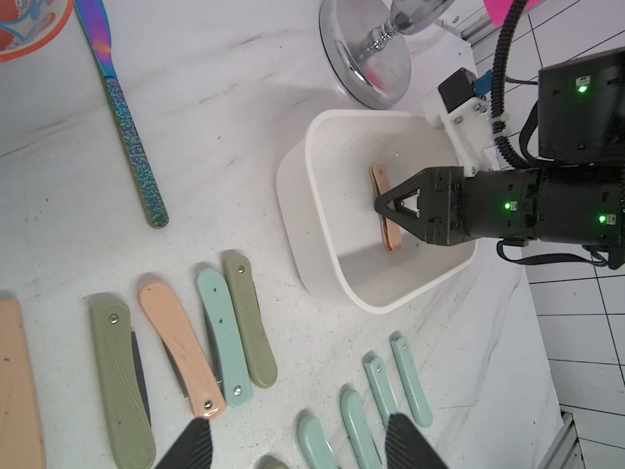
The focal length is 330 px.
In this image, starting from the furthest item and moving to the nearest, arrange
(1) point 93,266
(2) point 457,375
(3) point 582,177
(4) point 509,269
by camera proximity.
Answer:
(4) point 509,269 > (2) point 457,375 > (3) point 582,177 > (1) point 93,266

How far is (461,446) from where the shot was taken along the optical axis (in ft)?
1.38

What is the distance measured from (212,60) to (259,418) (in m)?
0.29

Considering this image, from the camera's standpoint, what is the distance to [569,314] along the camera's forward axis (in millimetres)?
641

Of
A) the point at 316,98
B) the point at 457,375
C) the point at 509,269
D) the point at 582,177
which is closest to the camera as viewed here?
the point at 582,177

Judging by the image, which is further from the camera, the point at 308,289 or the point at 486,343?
the point at 486,343

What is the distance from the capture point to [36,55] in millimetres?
202

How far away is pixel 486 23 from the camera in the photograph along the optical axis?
27.01 inches

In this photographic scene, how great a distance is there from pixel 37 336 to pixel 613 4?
0.86m

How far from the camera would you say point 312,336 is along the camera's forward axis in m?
0.30

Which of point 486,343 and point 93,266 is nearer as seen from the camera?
point 93,266

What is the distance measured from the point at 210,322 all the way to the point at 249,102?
0.627 ft

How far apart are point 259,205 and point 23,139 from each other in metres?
0.17

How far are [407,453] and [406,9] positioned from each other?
427 millimetres

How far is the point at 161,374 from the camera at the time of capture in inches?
8.38

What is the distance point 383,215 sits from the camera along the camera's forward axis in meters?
0.40

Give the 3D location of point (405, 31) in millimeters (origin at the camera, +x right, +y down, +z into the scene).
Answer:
(106, -222, 402)

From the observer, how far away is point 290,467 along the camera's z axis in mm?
263

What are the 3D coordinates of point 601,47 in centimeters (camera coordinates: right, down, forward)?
(47.5, -29.1, 59.6)

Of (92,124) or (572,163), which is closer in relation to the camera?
(92,124)

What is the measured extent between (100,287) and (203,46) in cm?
21.1

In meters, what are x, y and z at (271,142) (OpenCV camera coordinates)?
(-0.040, -0.082, 0.317)

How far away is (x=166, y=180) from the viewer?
242 mm
